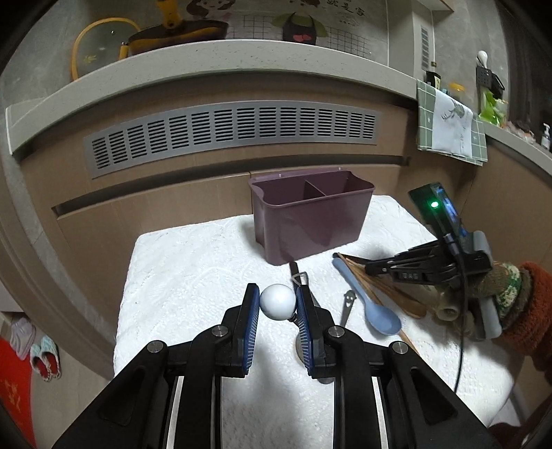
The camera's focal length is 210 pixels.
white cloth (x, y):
column 193, row 277
